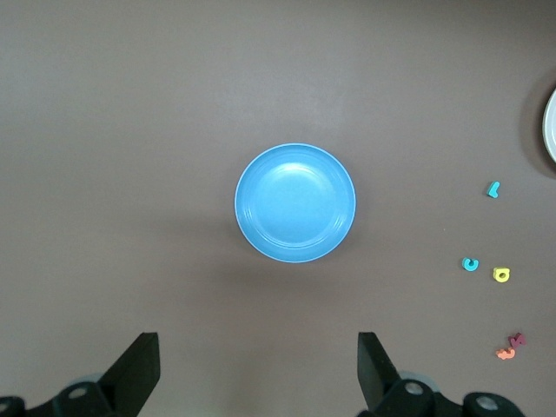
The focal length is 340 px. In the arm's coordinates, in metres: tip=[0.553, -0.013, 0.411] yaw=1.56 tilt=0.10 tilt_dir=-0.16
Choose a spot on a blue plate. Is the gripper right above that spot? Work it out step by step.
Blue plate: pixel (296, 191)
Spot straight below the gripper: (278, 202)
Offset right in the picture ≈ 0.031 m
Offset up in the picture ≈ 0.018 m
Picture right, in the arm's axes = (cos(yaw), sin(yaw)) = (cos(1.56), sin(1.56)) = (0.011, 1.000)
Picture up, in the arm's axes = (-sin(yaw), cos(yaw)) = (-1.000, 0.011)
Move = offset right × picture right + offset up × picture up = 0.031 × (0.011, 1.000) + 0.018 × (-1.000, 0.011) = (-0.018, 0.031) m
Target = tip + move = (0.553, -0.013) + (-0.018, 0.031) = (0.535, 0.018) m
Length of the move = √((-0.018)² + 0.031²) = 0.036 m
Lined up (within 0.02 m)? 0.036 ≥ 0.02, so no
